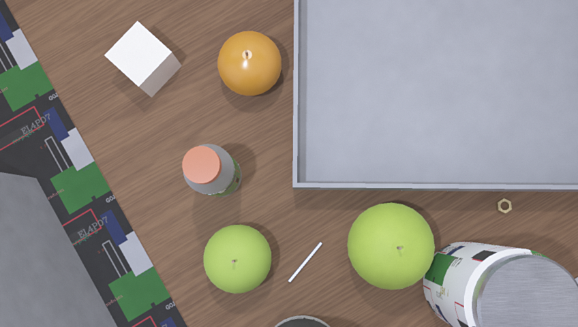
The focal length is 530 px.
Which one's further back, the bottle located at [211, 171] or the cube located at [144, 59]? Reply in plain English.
Between the bottle located at [211, 171] and the cube located at [144, 59], the object deeper in the scene is the cube.
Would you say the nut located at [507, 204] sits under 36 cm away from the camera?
nope
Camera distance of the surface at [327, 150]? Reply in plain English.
The scene depth at the surface at [327, 150] is 53.0 cm.
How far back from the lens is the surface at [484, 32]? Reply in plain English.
In camera coordinates, the surface at [484, 32] has a depth of 54.0 cm.
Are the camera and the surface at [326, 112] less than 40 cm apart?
nope
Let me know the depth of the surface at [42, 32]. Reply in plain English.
In this image, the depth of the surface at [42, 32] is roughly 55.0 cm.
